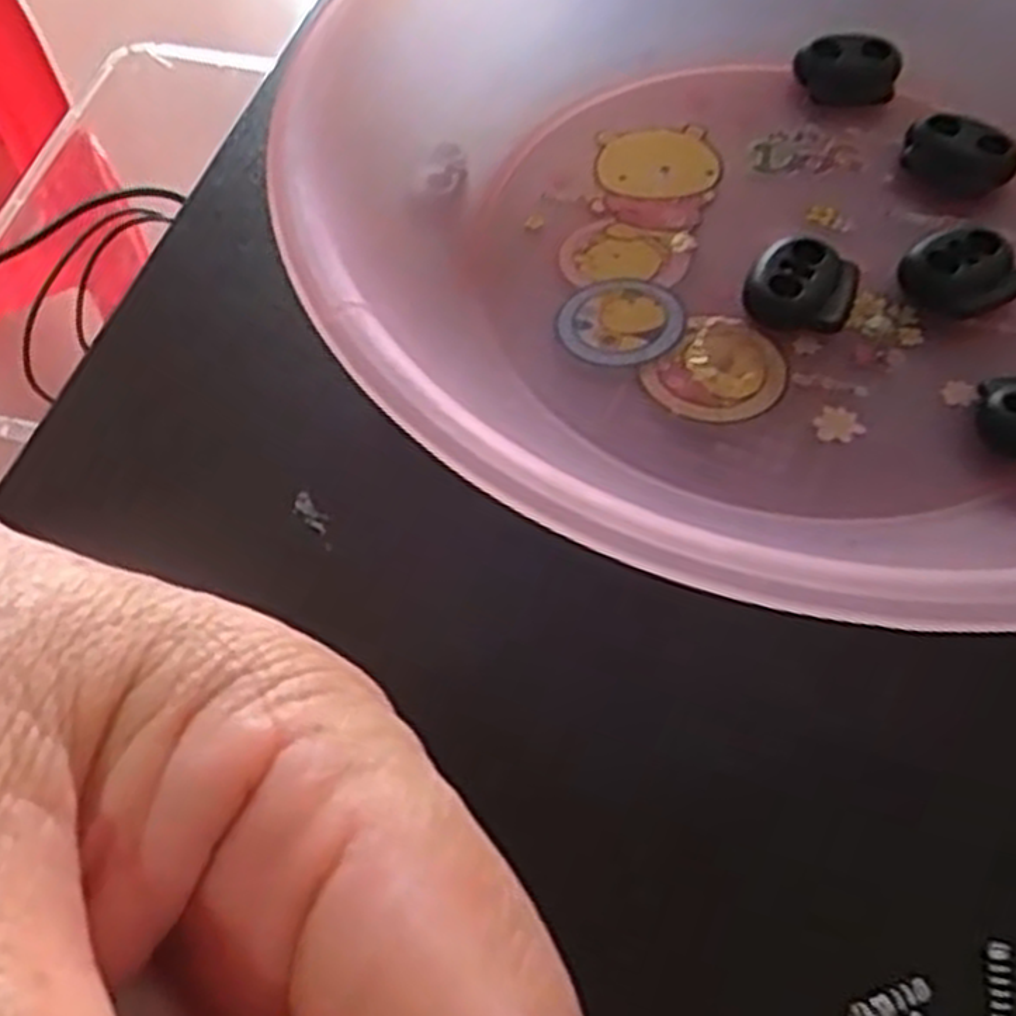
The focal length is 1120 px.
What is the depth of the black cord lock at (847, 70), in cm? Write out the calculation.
Endpoints: (792, 68), (901, 68)
Physical size ≈ 2.4 cm
Size in pixels = 901 - 792 = 109 px
Distance = focal length × physical size / size in pixels = 1120 × 2.4 / 109 = 24.7 cm
